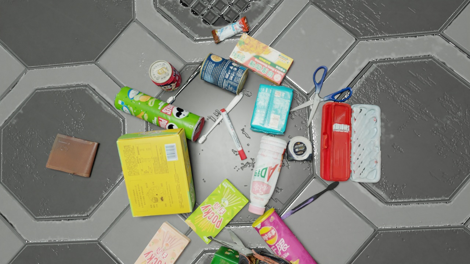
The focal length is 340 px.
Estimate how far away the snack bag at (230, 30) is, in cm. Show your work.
Opposite edges: (212, 36), (247, 23)
Actual span across the line of sight: about 10.3 cm
Span in pixels = sqrt((247 - 212)^2 + (36 - 23)^2) = 37 px
Depth = focal length * actual span / span in pixels = 340 * 10.3 / 37 = 94.6 cm
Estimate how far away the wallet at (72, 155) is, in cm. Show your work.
Opposite edges: (51, 149), (94, 160)
Actual span across the line of sight: about 12.3 cm
Span in pixels = sqrt((94 - 51)^2 + (160 - 149)^2) = 44 px
Depth = focal length * actual span / span in pixels = 340 * 12.3 / 44 = 95.0 cm
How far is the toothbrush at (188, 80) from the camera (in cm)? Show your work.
Opposite edges: (202, 63), (166, 102)
Actual span across the line of sight: about 14.7 cm
Span in pixels = sqrt((202 - 166)^2 + (102 - 63)^2) = 53 px
Depth = focal length * actual span / span in pixels = 340 * 14.7 / 53 = 94.3 cm
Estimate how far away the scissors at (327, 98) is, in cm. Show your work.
Opposite edges: (324, 66), (290, 111)
Actual span across the line of sight: about 15.1 cm
Span in pixels = sqrt((324 - 290)^2 + (111 - 66)^2) = 56 px
Depth = focal length * actual span / span in pixels = 340 * 15.1 / 56 = 91.7 cm
